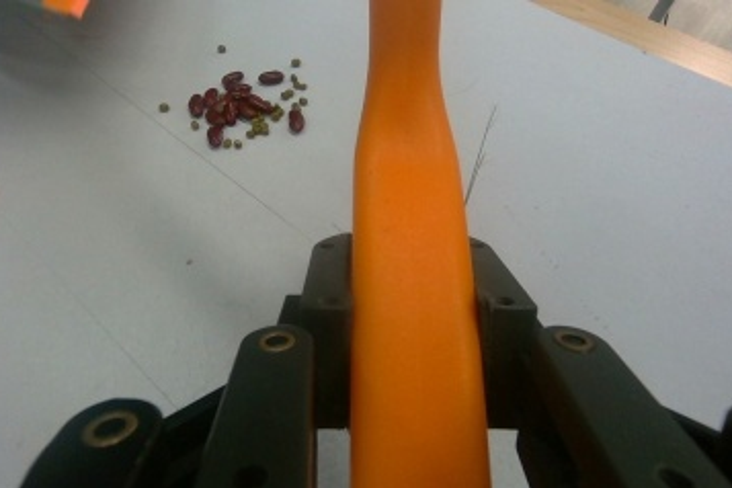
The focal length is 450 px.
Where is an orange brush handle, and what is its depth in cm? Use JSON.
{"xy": [417, 411], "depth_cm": 7.2}
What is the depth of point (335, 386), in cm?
7.9
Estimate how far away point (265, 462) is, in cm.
4.9
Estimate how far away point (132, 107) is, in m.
0.263
